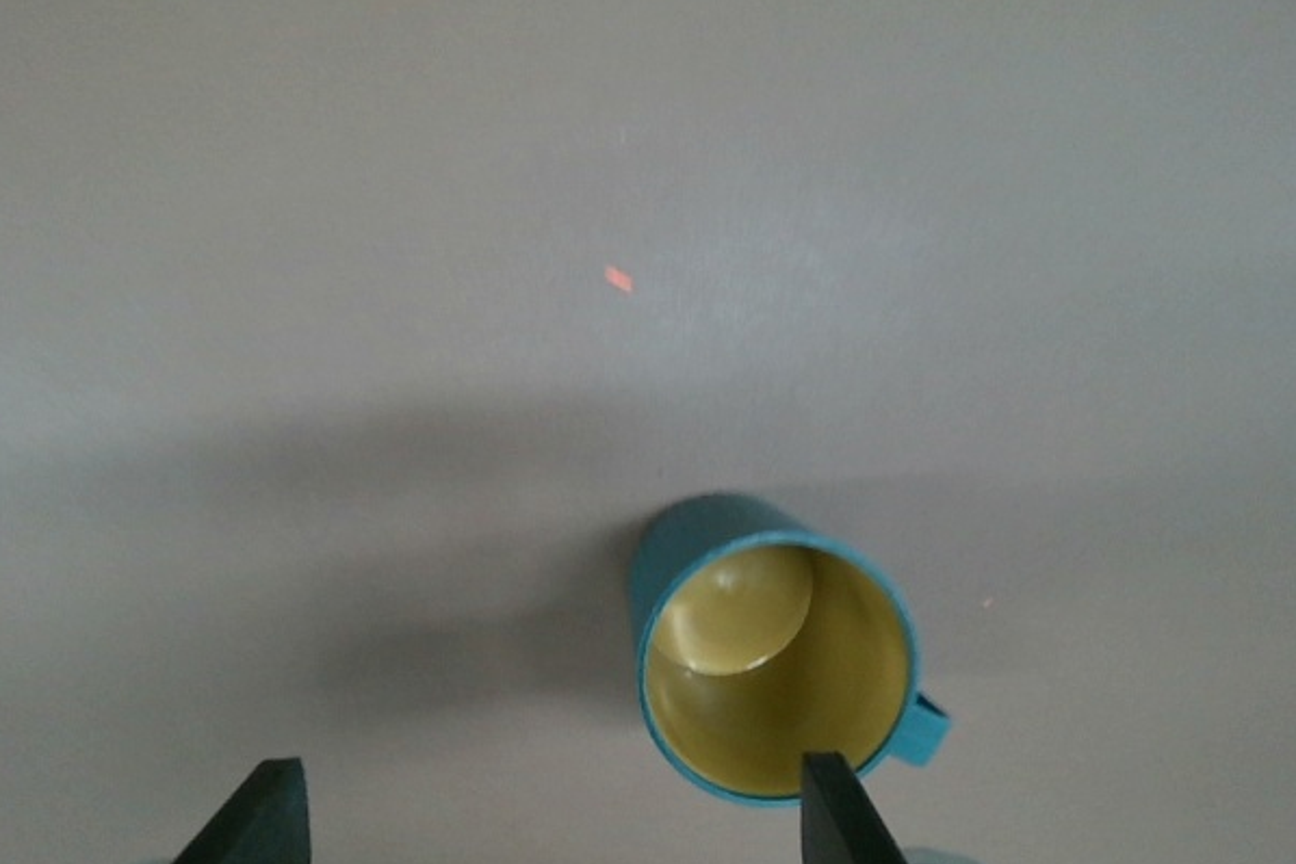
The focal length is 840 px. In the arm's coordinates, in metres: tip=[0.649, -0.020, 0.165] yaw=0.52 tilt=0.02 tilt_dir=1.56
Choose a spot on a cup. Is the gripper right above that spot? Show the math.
Cup: pixel (774, 639)
Where the gripper would land: (574, 575)
Error right in the picture ~ 0.079 m
Error up in the picture ~ -0.027 m
Picture right, in the arm's axes = (cos(yaw), sin(yaw)) = (cos(0.52), sin(0.52)) = (0.868, 0.497)
Picture up, in the arm's axes = (-sin(yaw), cos(yaw)) = (-0.497, 0.868)
Move = error right * picture right + error up * picture up = 0.079 * (0.868, 0.497) + (-0.027) * (-0.497, 0.868) = (0.082, 0.016) m
Goal = tip + move = (0.649, -0.020) + (0.082, 0.016) = (0.731, -0.004) m
Distance to move = sqrt(0.082**2 + 0.016**2) = 0.084 m
Lined up (within 0.02 m)? 0.084 >= 0.02, so no
